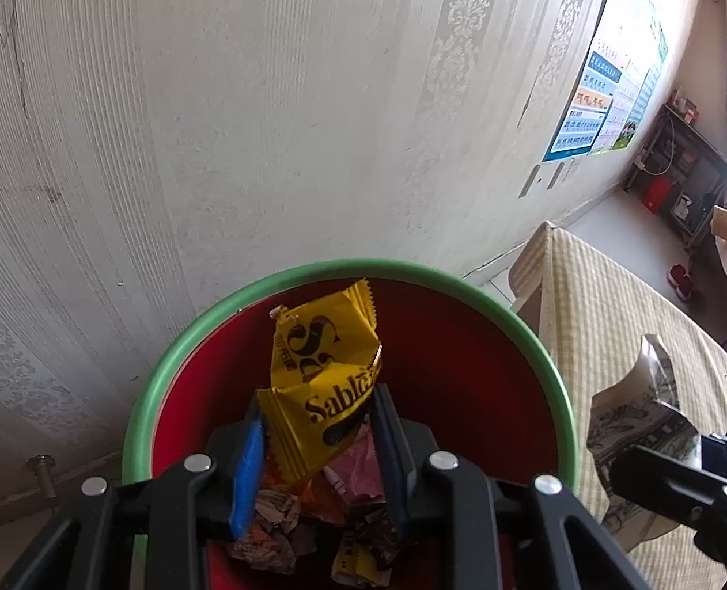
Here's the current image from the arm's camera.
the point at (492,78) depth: 36.7 cm
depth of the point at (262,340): 23.6 cm
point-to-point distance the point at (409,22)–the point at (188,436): 36.4 cm
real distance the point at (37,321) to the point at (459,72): 48.9 cm
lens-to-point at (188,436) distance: 18.3 cm
